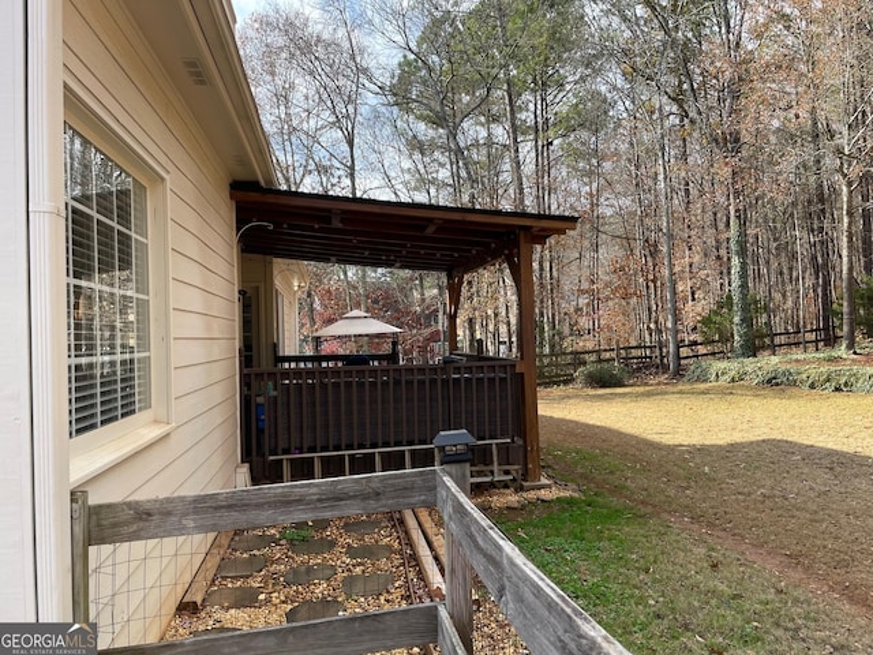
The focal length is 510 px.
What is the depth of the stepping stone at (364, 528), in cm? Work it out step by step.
Edges: (342, 527), (381, 527)
Physical size ≈ 33.2 cm
Size in pixels = 381 - 342 = 39 px
Distance from the camera = focal length × physical size / size in pixels = 510 × 33.2 / 39 = 434.2 cm
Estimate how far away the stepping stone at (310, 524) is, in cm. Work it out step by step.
Edges: (289, 525), (330, 522)
Physical size ≈ 35.6 cm
Size in pixels = √((330 - 289)² + (525 - 522)²) = 41 px
Distance from the camera = focal length × physical size / size in pixels = 510 × 35.6 / 41 = 442.8 cm
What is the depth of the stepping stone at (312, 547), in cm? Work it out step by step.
Edges: (291, 549), (335, 544)
Physical size ≈ 34.4 cm
Size in pixels = √((335 - 291)² + (549 - 544)²) = 44 px
Distance from the camera = focal length × physical size / size in pixels = 510 × 34.4 / 44 = 398.7 cm
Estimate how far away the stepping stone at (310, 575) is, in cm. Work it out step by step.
Edges: (283, 579), (335, 568)
Physical size ≈ 35.8 cm
Size in pixels = √((335 - 283)² + (579 - 568)²) = 53 px
Distance from the camera = focal length × physical size / size in pixels = 510 × 35.8 / 53 = 344.5 cm
